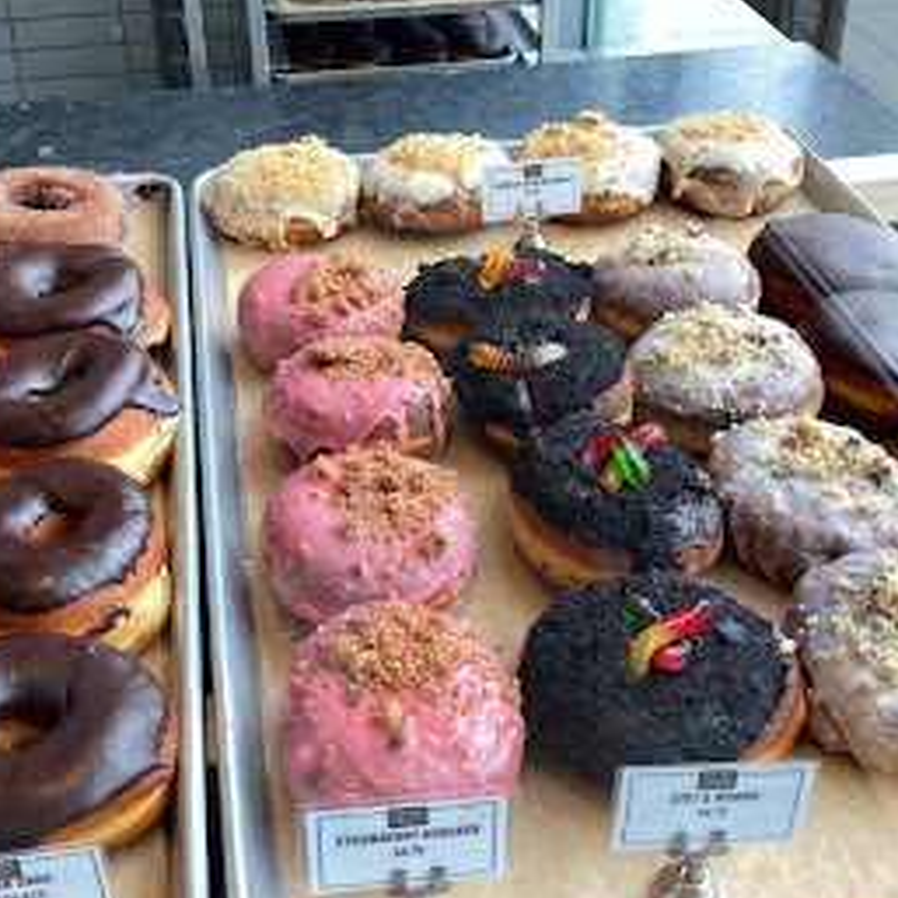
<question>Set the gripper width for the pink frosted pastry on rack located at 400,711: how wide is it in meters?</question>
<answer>Around 0.087 meters.</answer>
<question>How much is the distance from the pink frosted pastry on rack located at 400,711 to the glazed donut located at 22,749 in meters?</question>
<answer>Around 0.136 meters.</answer>
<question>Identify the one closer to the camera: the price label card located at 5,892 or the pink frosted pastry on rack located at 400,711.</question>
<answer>The price label card.</answer>
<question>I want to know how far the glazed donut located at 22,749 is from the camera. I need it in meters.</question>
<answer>Around 0.670 meters.</answer>
